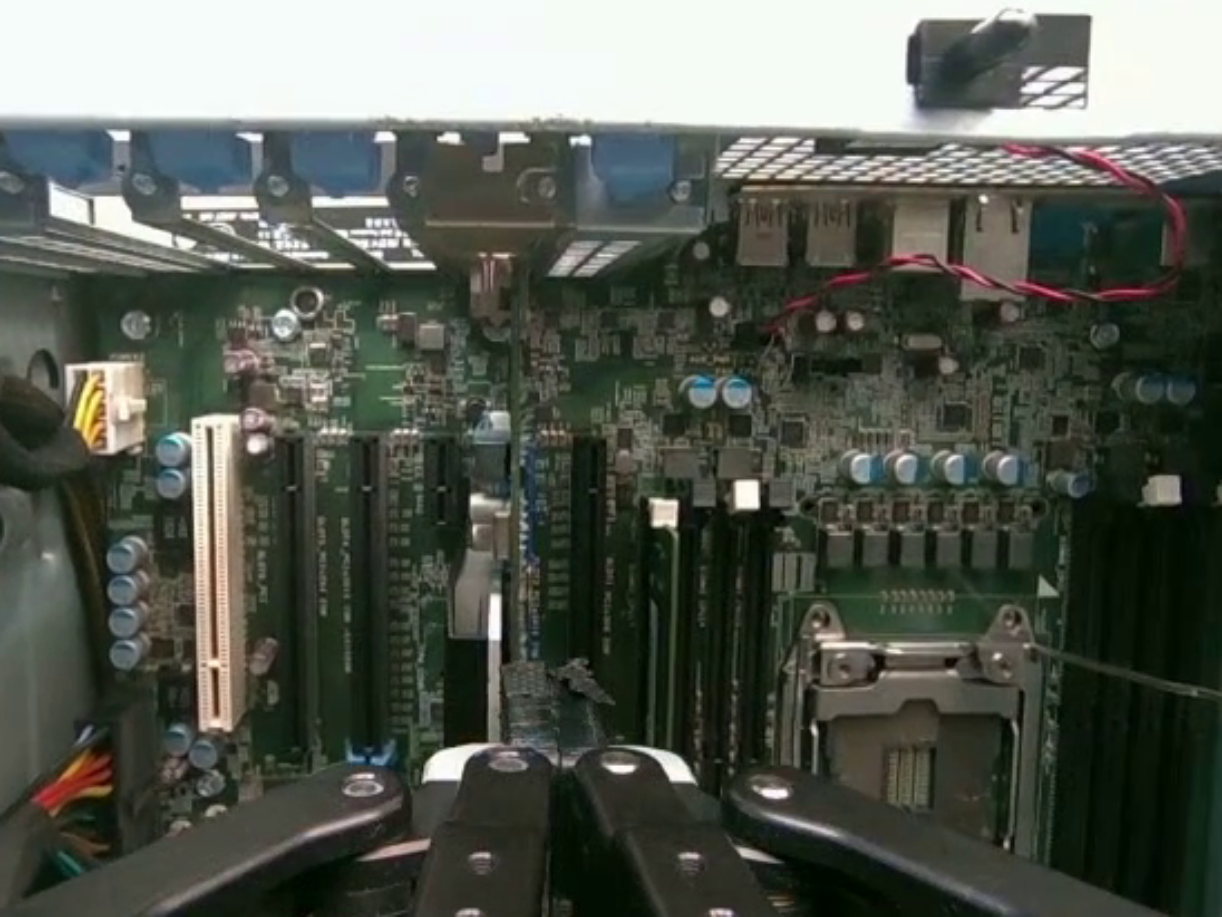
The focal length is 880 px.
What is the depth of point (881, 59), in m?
0.092
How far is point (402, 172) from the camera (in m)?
0.132
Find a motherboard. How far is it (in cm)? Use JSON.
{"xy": [743, 503], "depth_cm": 22.9}
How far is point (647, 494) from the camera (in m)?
0.248
